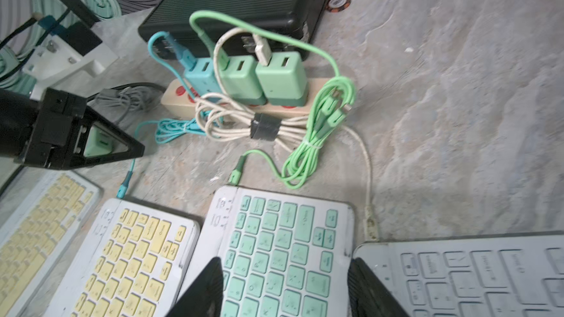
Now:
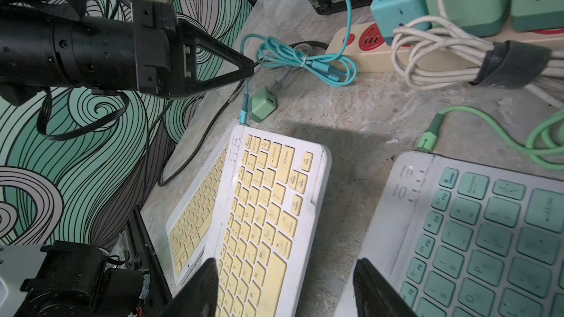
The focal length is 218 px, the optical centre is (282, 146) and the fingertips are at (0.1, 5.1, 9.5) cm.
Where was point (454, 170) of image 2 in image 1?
[248, 197]
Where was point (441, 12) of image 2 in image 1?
[223, 91]
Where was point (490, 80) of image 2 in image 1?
[257, 136]
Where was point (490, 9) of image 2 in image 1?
[253, 91]
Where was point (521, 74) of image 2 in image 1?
[270, 133]
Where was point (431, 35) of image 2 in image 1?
[217, 106]
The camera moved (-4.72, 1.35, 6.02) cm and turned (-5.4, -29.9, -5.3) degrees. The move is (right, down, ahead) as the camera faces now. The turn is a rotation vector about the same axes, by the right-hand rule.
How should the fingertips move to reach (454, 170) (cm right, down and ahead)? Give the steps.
In image 1: (248, 197)
Lens distortion: small
Corrected for the turn = (248, 197) rotated by (5.4, 29.9, 5.3) degrees = (361, 179)
Shift in x = 361 − 454 = -93 px
Pixels from centre = 361 − 282 = 79 px
Depth = (focal length × move right − pixels from centre × move ahead) ÷ shift = (218 × (-4.72) − 79 × 6.02) ÷ (-93) = (-1028.96 − 475.58) ÷ (-93) = -1504.54 ÷ (-93) = 16.2 cm
Right of the camera = (x − centre x) × depth ÷ focal length = (454 − 282) × 16.2 ÷ 218 = 12.8 cm
Down from the camera = (y − centre y) × depth ÷ focal length = (170 − 146) × 16.2 ÷ 218 = 1.8 cm
Offset = (right, down, depth) − fingertips = (12.8, 1.8, 16.2) − (0.1, 5.1, 9.5) = (12.7, -3.3, 6.7) cm
Between the fingers? no
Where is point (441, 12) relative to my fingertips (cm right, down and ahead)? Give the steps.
In image 1: (223, 91)
Lens distortion: small
Corrected for the turn = (223, 91) rotated by (5.4, 29.9, 5.3) degrees = (346, 68)
Shift in x = 346 − 441 = -95 px
Pixels from centre = 346 − 282 = 64 px
Depth = (focal length × move right − pixels from centre × move ahead) ÷ shift = (218 × (-4.72) − 64 × 6.02) ÷ (-95) = (-1028.96 − 385.28) ÷ (-95) = -1414.24 ÷ (-95) = 14.9 cm
Right of the camera ≈ 10.9 cm
Down from the camera ≈ -8.6 cm
Offset = (right, down, depth) − fingertips = (10.9, -8.6, 14.9) − (0.1, 5.1, 9.5) = (10.8, -13.7, 5.4) cm
Between the fingers? no
